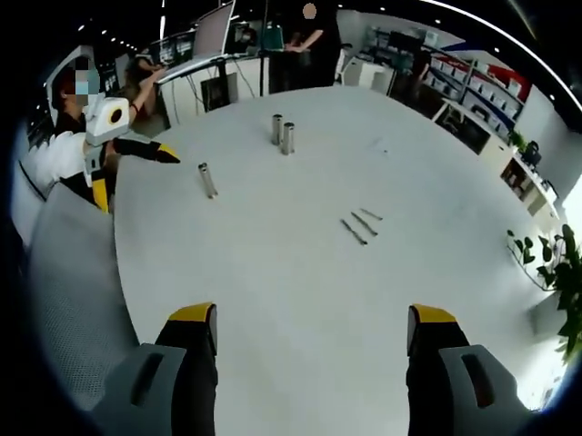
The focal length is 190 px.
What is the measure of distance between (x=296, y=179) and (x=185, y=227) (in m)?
0.197

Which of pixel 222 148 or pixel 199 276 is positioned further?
pixel 222 148

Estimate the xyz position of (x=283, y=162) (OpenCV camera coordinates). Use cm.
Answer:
(-3.7, -11.3, 34.9)

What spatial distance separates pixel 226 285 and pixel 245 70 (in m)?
2.224

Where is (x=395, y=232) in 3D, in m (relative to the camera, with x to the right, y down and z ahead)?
(0.143, 0.015, 0.276)

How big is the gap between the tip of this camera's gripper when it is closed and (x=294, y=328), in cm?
8.4

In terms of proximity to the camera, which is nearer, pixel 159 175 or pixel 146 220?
pixel 146 220

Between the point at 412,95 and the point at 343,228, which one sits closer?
the point at 343,228

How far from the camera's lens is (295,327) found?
18.9 cm

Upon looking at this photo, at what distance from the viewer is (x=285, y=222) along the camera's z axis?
0.884 ft

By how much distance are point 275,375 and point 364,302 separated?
0.440 feet

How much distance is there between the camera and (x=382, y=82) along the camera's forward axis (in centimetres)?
278.4

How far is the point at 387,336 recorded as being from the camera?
18.6 centimetres

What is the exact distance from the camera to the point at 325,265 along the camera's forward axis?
0.236 metres

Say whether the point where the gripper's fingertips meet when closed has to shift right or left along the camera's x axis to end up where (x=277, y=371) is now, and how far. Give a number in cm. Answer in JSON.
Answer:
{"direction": "left", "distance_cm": 3.0}

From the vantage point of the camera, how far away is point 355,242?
261mm

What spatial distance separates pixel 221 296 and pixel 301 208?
0.167 metres

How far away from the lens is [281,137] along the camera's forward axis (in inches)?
14.97

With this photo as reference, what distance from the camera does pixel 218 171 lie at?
1.063 feet

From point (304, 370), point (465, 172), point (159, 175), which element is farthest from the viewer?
point (465, 172)

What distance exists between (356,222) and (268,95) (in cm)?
59.4

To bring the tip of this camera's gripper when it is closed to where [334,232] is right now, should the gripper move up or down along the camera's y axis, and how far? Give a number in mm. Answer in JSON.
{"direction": "up", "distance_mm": 48}

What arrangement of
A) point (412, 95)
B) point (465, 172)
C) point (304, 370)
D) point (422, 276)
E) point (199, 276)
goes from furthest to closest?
point (412, 95)
point (465, 172)
point (422, 276)
point (199, 276)
point (304, 370)

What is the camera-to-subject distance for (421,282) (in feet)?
0.749

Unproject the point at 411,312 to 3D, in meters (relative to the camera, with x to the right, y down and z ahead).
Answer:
(0.066, 0.055, 0.094)

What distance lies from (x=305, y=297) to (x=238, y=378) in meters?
0.125

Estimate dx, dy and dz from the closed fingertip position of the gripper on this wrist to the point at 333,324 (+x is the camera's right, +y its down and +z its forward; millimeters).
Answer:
(30, 54, 68)
